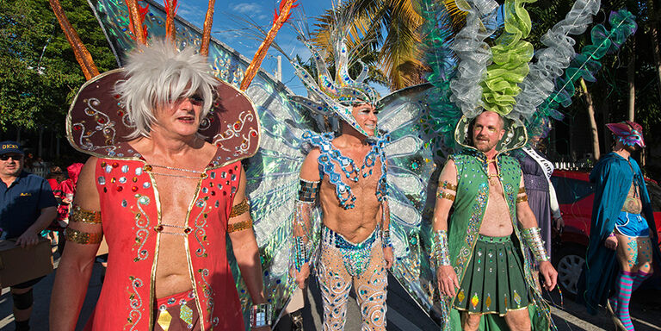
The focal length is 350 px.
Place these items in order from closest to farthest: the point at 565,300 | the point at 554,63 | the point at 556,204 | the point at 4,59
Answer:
the point at 554,63
the point at 556,204
the point at 565,300
the point at 4,59

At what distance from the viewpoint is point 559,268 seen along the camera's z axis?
15.3 ft

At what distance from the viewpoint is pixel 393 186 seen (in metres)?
3.08

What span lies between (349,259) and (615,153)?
3.00m

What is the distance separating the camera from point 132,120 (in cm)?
163

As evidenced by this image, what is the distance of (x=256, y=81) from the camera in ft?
8.39

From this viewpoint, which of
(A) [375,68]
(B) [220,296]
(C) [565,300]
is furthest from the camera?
(A) [375,68]

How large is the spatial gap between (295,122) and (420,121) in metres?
1.06

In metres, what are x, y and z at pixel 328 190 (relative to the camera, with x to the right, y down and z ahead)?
(-0.02, 0.19, 2.56)

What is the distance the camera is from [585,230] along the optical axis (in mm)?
4375

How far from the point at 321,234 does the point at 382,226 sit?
475mm

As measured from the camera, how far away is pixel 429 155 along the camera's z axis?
9.75ft

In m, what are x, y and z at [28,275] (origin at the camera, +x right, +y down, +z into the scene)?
(-2.72, 0.99, 3.16)

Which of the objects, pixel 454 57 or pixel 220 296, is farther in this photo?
pixel 454 57

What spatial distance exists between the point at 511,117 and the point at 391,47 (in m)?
7.15

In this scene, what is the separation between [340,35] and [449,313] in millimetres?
2230

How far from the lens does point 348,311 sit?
14.0 feet

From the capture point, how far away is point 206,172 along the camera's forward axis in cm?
171

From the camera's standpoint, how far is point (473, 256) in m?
2.58

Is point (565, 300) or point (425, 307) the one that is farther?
point (565, 300)

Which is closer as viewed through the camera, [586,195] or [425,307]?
[425,307]

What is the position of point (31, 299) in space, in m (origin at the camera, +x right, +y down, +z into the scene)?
(-2.93, 1.31, 3.44)

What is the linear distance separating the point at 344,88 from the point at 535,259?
6.36 ft
